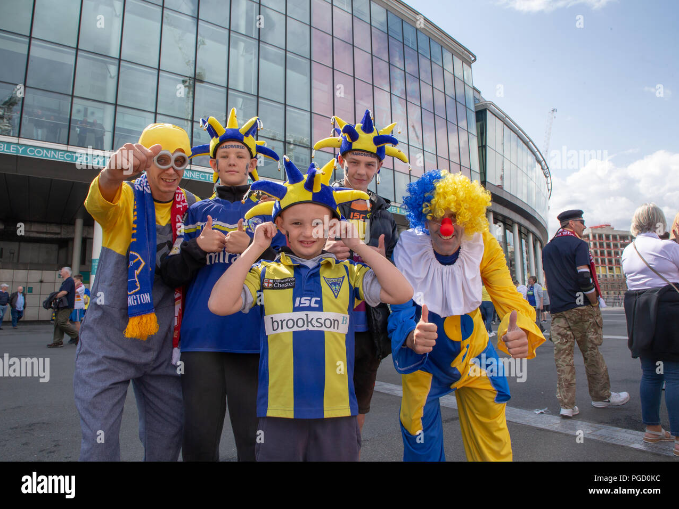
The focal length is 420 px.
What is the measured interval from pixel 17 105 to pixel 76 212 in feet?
22.8

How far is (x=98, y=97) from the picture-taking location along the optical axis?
14427mm

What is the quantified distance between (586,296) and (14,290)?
1006 inches

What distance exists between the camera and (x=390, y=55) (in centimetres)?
2310

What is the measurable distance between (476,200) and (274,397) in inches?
58.0

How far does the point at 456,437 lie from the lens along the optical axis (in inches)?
141

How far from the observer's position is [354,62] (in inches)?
832

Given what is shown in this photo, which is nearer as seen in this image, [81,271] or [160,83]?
[160,83]

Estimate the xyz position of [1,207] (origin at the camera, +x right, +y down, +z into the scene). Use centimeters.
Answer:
(-1517, -209, 1891)

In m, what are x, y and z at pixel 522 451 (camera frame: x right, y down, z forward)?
(1.40, 1.50, 3.19)

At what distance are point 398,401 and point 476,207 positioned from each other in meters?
3.28

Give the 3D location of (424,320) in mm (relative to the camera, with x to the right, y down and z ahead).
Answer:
(396, 308, 1949)

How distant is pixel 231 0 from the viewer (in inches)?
695

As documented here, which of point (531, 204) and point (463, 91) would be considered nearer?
point (463, 91)

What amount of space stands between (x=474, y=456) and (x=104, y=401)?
1.89 metres

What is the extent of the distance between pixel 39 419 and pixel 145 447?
9.70 ft

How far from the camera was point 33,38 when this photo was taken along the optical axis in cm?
1378

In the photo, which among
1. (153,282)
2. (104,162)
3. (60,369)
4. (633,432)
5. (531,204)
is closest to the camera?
(153,282)

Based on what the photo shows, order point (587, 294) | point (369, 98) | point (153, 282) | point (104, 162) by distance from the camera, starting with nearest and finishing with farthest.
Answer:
point (153, 282)
point (587, 294)
point (104, 162)
point (369, 98)

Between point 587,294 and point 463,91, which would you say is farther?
point 463,91

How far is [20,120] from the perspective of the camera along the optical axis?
13198 mm

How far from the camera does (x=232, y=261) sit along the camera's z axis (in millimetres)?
2328

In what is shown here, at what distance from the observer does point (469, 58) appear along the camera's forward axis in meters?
29.1
